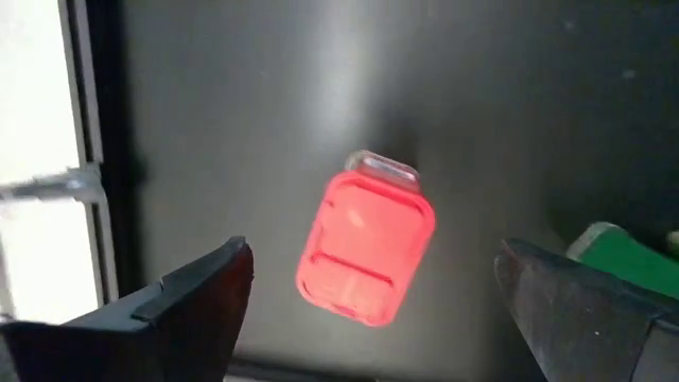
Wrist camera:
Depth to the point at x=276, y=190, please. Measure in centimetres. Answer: 25.7 centimetres
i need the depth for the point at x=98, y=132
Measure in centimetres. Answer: 24.6 centimetres
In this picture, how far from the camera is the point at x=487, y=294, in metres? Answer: 0.254 metres
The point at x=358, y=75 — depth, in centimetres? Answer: 22.9 centimetres
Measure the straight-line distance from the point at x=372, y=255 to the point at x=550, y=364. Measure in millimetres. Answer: 90 millimetres
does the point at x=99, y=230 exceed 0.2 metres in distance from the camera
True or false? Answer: True
